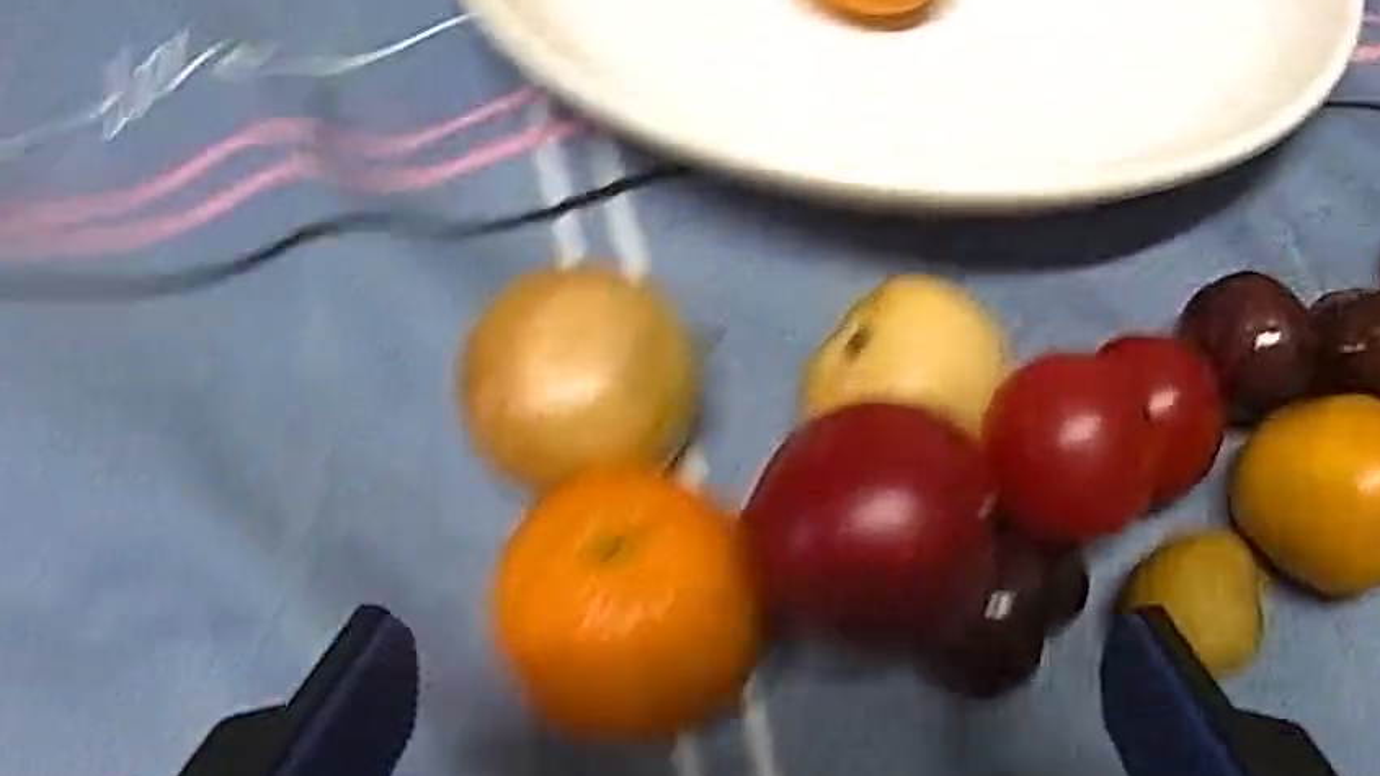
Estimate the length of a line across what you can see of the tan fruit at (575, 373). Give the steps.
Physical span ≈ 4.4 cm
Edge pixels: (459, 396), (693, 350)
Span in the image = sqrt((693 - 459)^2 + (396 - 350)^2) = 238 px
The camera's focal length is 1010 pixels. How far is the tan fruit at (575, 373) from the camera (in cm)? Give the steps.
Distance from the camera = focal length * physical span / span in the image = 1010 * 4.4 / 238 = 18.7 cm
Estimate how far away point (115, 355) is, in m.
0.21
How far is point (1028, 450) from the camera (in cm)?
15.3
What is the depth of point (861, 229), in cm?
22.1
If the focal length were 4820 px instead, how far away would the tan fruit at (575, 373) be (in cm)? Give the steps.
Distance from the camera = focal length * physical span / span in the image = 4820 * 4.4 / 238 = 89.1 cm
